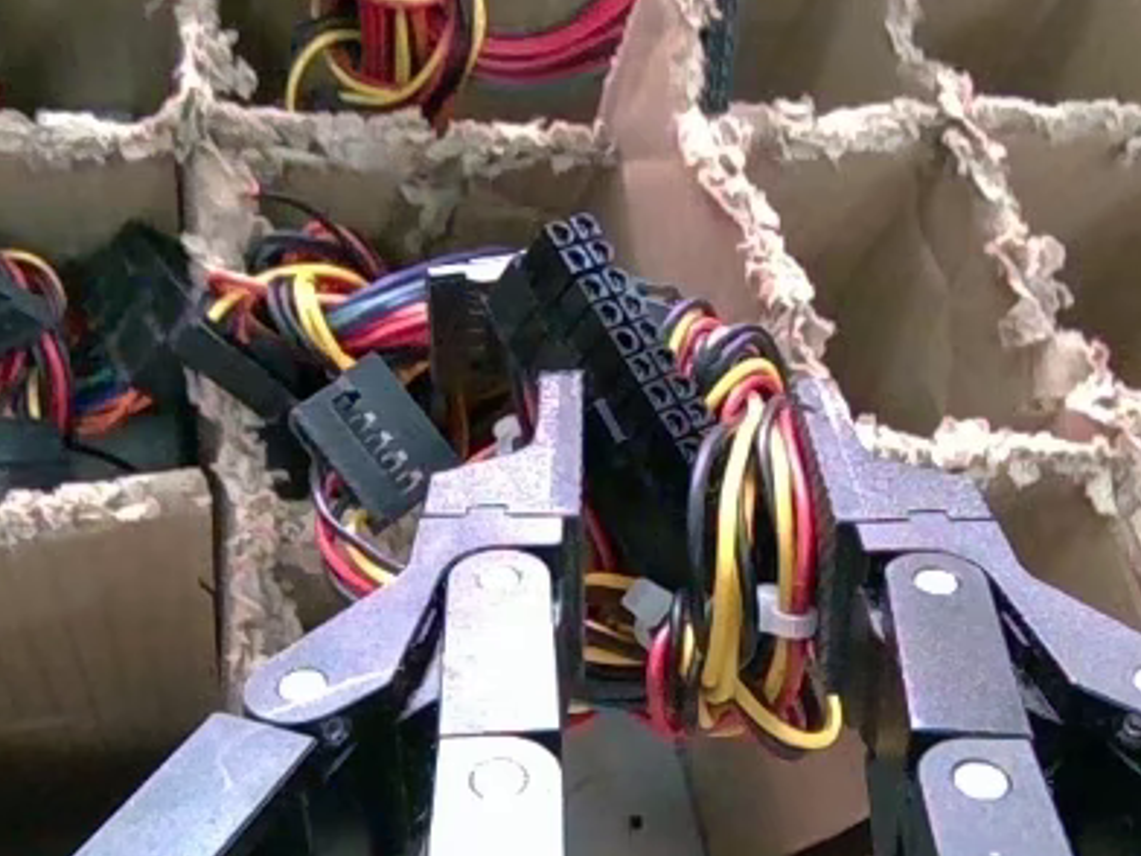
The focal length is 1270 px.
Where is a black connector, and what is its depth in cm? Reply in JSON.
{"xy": [365, 429], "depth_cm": 21.3}
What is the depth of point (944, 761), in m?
0.088
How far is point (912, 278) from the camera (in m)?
0.323
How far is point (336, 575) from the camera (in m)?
0.212
